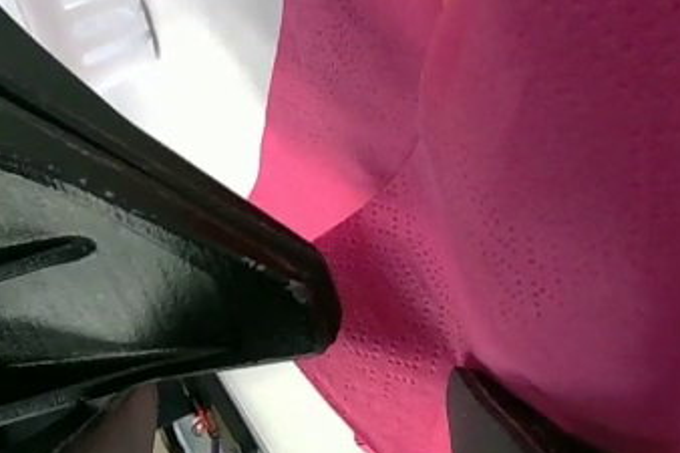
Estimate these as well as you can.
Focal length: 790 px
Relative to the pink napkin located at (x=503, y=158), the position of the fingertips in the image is lower.
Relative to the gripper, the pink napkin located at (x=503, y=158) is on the right.
